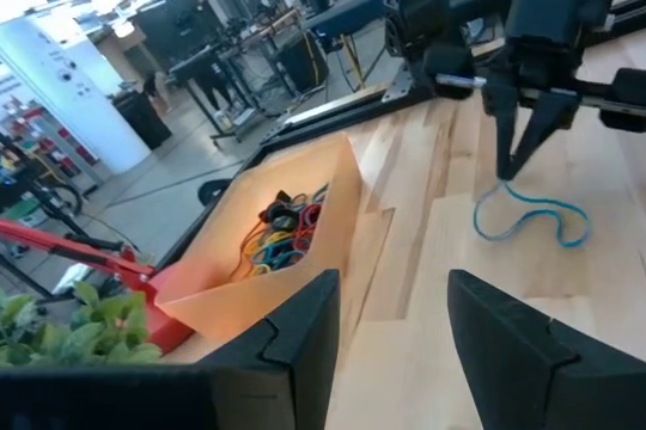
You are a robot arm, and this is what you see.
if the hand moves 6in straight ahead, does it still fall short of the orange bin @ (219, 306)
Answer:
Yes.
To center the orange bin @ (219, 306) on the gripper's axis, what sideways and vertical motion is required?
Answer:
Shift 14.3cm left and 14.6cm down.
